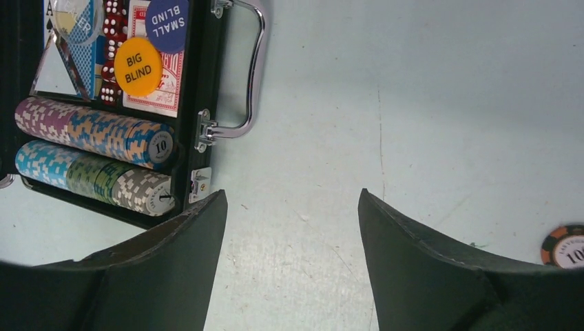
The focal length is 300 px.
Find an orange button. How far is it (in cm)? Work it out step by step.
Position in the image: (138, 65)
Endpoints: (138, 37), (138, 96)
Span in the image = 96 - 37 = 59 px
True span ≈ 4.9 cm
Depth = focal length · true span / span in the image = 300 · 4.9 / 59 = 24.9 cm
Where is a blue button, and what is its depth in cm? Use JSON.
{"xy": [167, 15], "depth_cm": 23.4}
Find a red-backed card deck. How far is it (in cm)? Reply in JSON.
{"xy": [162, 89], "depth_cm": 24.9}
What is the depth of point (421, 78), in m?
0.21
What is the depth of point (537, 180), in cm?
19.8
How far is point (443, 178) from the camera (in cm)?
21.6
